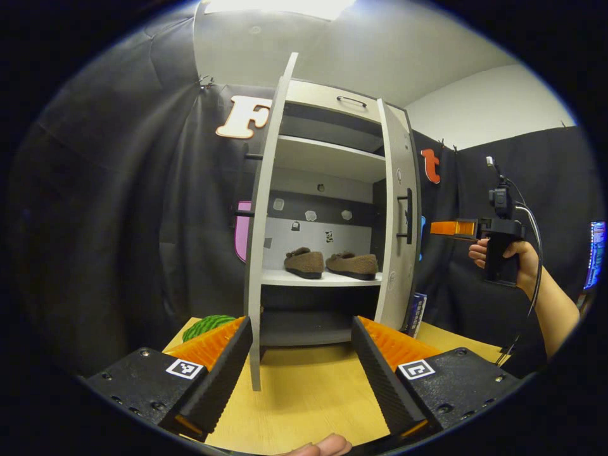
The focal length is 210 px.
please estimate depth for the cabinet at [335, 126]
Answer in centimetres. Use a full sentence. The camera is separated from the cabinet at [335, 126] by 65.9 centimetres.
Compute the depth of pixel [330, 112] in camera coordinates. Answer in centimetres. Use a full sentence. From the lens, pixel [330, 112] is about 57.1 centimetres away.
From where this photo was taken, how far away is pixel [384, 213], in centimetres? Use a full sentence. The estimated depth of pixel [384, 213] from the camera is 75.3 centimetres.
